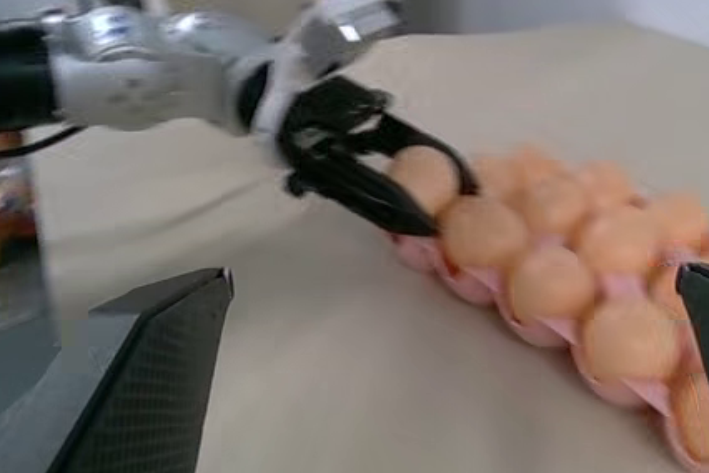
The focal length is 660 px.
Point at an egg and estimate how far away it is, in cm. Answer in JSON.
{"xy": [551, 285], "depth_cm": 30.7}
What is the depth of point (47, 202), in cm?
44.0
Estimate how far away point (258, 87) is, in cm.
34.1
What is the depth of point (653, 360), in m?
0.27
